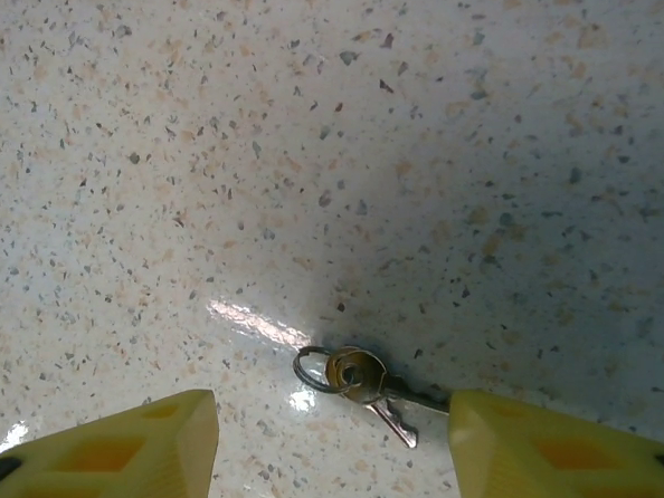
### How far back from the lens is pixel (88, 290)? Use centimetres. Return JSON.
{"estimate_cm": 14.3}

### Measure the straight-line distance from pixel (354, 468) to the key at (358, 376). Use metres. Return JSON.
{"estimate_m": 0.027}

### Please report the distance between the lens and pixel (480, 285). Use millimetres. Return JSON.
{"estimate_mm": 99}

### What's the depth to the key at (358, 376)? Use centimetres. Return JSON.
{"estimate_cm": 10.9}

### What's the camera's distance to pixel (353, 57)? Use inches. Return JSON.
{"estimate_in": 4.1}

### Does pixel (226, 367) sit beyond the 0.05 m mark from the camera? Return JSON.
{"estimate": true}

